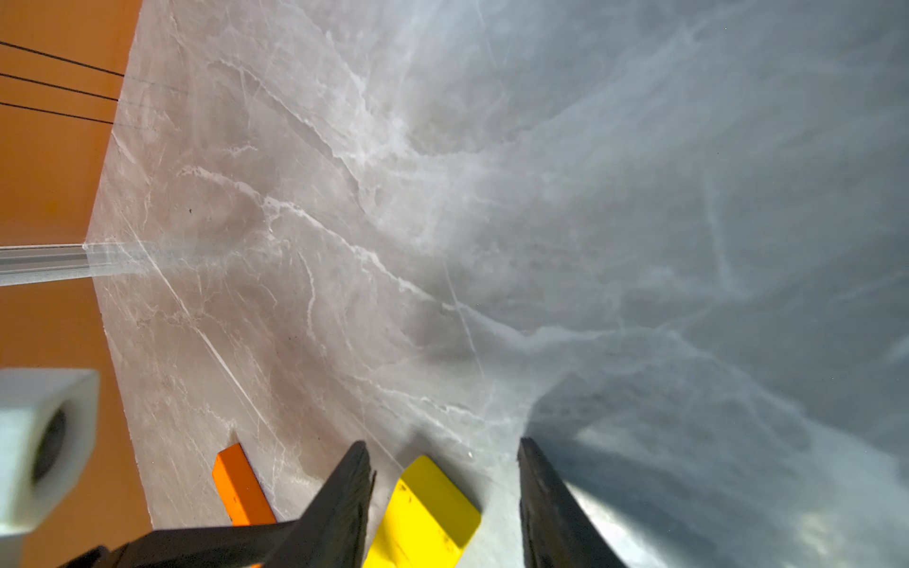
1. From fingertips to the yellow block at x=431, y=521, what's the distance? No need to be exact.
About 0.03 m
